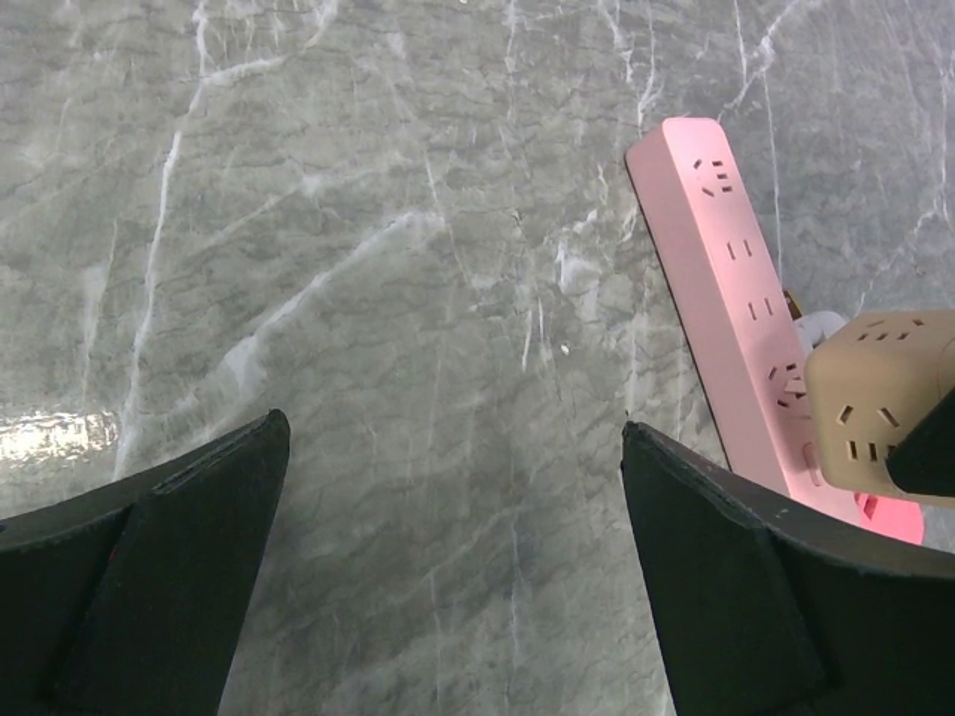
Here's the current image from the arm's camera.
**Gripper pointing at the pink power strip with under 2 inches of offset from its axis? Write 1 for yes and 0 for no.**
0

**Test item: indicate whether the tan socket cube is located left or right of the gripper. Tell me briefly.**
Right, judging by the image.

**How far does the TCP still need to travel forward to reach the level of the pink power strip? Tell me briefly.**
5.1 inches from the fingertips.

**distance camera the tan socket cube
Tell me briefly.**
7.6 inches or so.

